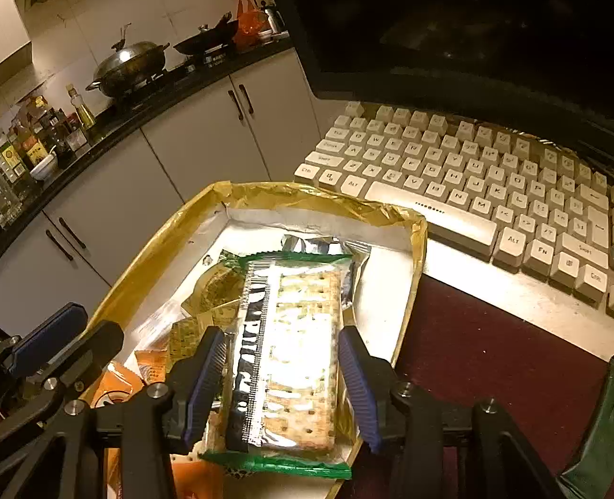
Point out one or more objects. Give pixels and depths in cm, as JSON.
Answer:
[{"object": "maroon mat", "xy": [498, 355], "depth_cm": 14.3}]

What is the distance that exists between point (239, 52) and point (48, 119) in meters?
0.818

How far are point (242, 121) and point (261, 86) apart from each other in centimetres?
17.7

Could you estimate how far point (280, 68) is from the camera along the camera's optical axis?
106.3 cm

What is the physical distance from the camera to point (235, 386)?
0.110 meters

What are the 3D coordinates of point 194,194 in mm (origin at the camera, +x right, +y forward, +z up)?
(-397, 970, 197)

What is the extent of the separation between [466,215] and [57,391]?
0.812 ft

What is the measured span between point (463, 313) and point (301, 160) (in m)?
1.273

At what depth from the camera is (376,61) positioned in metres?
0.247

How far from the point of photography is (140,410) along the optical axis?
62 millimetres

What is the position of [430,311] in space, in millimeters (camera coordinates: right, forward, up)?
(82, 176, -39)

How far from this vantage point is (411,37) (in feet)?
0.669

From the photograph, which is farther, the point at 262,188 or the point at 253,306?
the point at 262,188

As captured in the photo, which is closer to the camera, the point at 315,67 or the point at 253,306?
the point at 253,306

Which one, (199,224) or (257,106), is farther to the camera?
(257,106)

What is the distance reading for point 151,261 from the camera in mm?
208

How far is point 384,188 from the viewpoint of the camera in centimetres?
22.1

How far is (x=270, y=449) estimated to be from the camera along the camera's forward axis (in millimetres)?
94
